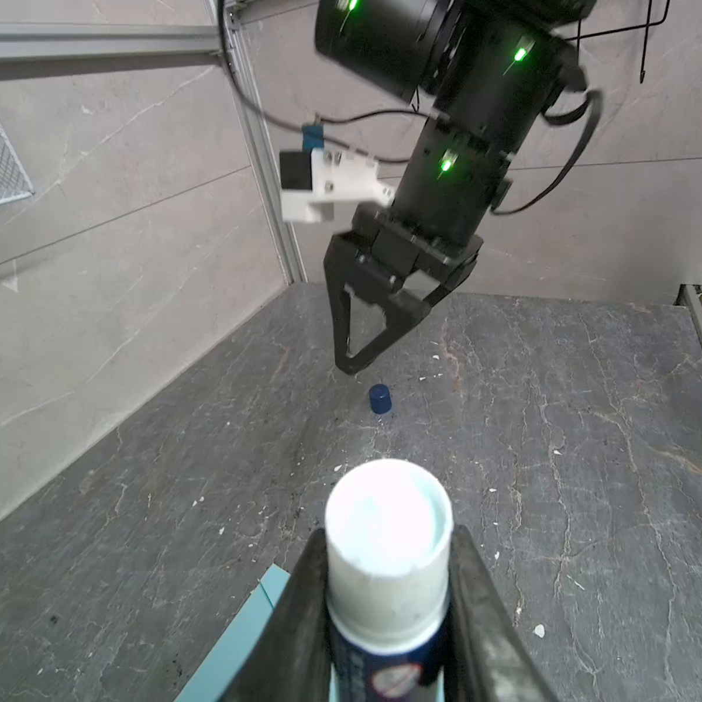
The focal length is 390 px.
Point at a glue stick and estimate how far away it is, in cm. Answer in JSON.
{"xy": [389, 515], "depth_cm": 7.0}
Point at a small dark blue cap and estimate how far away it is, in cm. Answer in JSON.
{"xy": [377, 393], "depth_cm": 47.5}
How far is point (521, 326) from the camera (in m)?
0.584
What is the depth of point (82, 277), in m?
0.518
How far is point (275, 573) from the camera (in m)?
0.337
